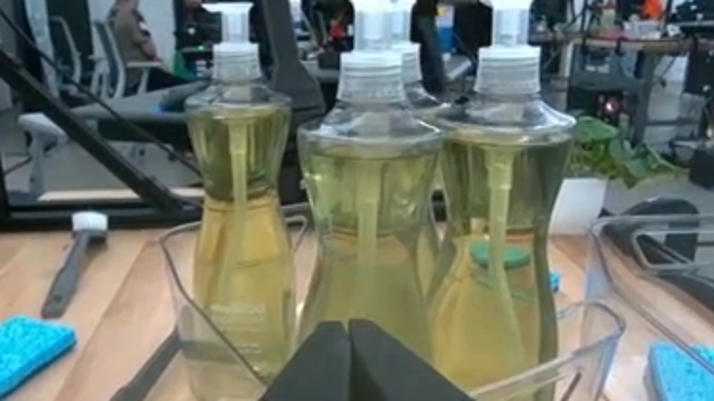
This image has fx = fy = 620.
Of the spot at pixel (50, 96) and the spot at pixel (386, 279), the one sitting further away is the spot at pixel (50, 96).
Taking the spot at pixel (235, 81) as the reference, the spot at pixel (636, 260) is farther away by 351 millimetres.
The real-world distance between the spot at pixel (235, 81) and the spot at pixel (489, 115) is approximately 127 millimetres.
The segment joining the spot at pixel (33, 350) and the spot at pixel (266, 285) has a length of 219 millimetres.
In camera coordinates, the spot at pixel (266, 285) has a depth of 340 millimetres.
Of the spot at pixel (33, 350) and the spot at pixel (489, 115), the camera is farther from the spot at pixel (33, 350).
The Euclidean distance from the spot at pixel (50, 96) to the spot at pixel (636, 260) measures 677 millimetres.
